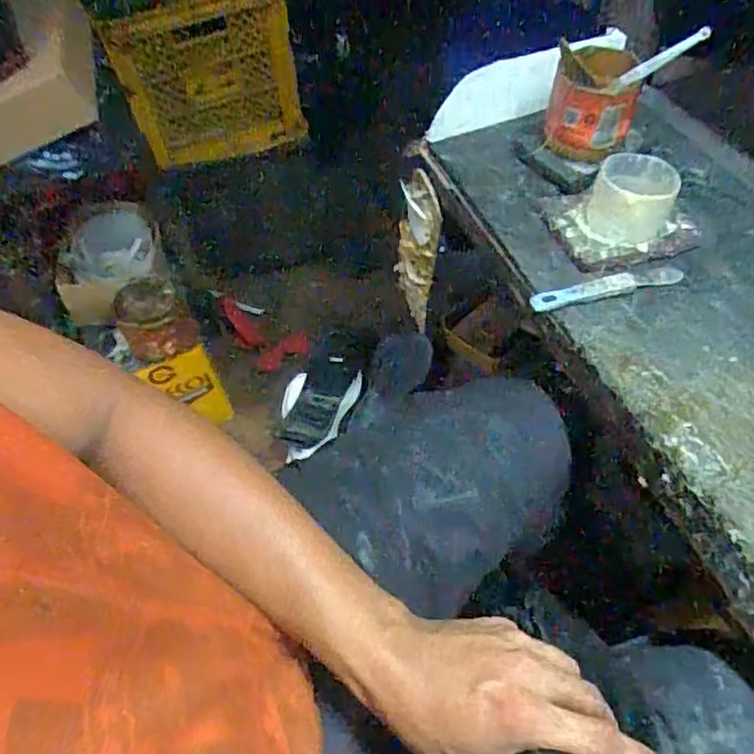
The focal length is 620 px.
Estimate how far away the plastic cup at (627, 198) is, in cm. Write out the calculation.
Edge pixels: (587, 198), (677, 197)
Actual span parallel to the image plane ≈ 8.1 cm
Span in pixels = √((677 − 587)² + (198 − 197)²) = 90 px
Depth = focal length × actual span ÷ span in pixels = 620 × 8.1 ÷ 90 = 55.8 cm
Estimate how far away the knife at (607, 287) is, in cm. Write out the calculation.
Edge pixels: (530, 304), (682, 271)
Actual span parallel to the image plane ≈ 13.3 cm
Span in pixels = √((682 − 530)² + (304 − 271)²) = 156 px
Depth = focal length × actual span ÷ span in pixels = 620 × 13.3 ÷ 156 = 52.9 cm
